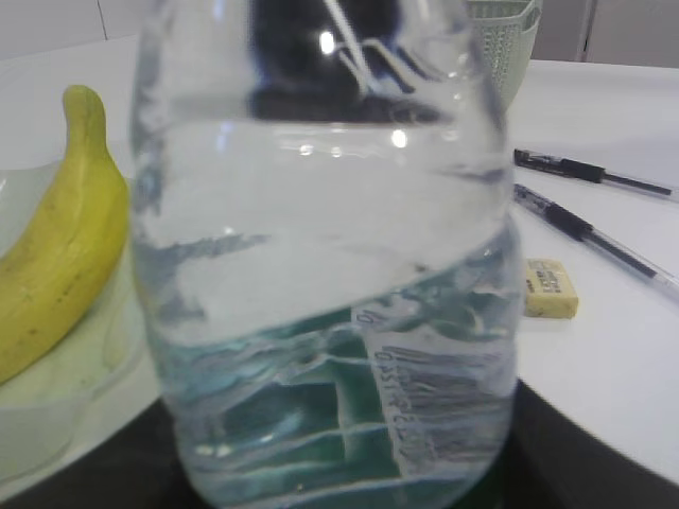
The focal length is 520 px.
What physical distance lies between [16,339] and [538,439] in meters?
0.195

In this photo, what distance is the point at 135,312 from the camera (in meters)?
0.228

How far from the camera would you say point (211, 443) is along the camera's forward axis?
8.9 cm

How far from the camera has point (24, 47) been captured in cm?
79.7

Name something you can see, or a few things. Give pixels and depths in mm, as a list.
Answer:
- eraser (551, 287): 242 mm

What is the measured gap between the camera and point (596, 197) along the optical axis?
35.2cm

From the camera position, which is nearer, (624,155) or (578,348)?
(578,348)

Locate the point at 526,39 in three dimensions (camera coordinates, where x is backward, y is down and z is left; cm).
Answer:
(-48.5, -18.2, -17.1)

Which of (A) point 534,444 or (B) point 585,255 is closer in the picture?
(A) point 534,444

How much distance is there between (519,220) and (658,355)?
121 millimetres

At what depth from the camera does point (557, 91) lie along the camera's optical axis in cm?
56.5

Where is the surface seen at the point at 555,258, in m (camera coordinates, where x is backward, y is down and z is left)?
(-0.289, 0.012, -0.118)

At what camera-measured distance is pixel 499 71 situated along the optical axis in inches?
18.31

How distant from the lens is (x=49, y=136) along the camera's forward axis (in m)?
0.458

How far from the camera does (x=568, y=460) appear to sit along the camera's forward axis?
0.071m

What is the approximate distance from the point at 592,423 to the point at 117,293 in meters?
0.200

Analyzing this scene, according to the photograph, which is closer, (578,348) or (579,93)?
(578,348)

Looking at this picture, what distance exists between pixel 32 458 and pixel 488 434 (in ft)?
0.541
